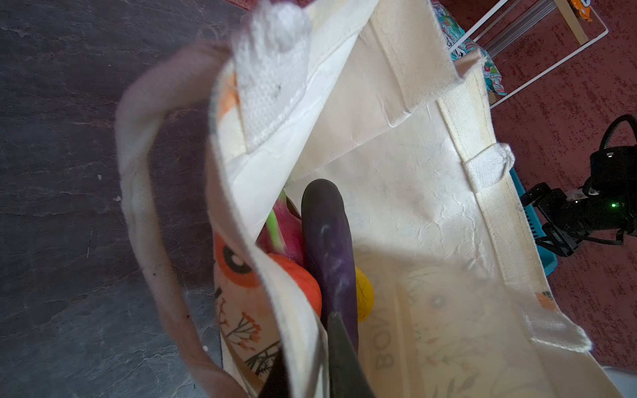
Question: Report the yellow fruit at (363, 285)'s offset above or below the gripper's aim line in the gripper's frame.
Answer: 102mm down

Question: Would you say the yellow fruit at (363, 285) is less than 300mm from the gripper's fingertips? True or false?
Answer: true

